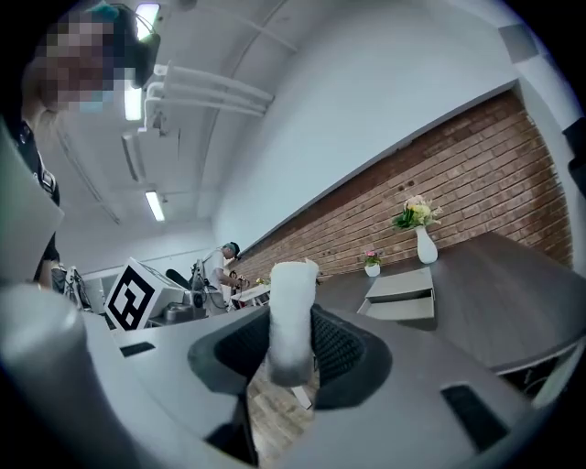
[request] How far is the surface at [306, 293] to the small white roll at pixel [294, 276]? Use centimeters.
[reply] Approx. 1.6 centimeters
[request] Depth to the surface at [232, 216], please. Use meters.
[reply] Approx. 2.393 meters
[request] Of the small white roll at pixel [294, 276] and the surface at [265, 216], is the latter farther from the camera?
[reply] Yes
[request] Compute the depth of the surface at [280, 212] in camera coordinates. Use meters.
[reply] Approx. 1.405 meters
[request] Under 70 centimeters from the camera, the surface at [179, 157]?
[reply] No
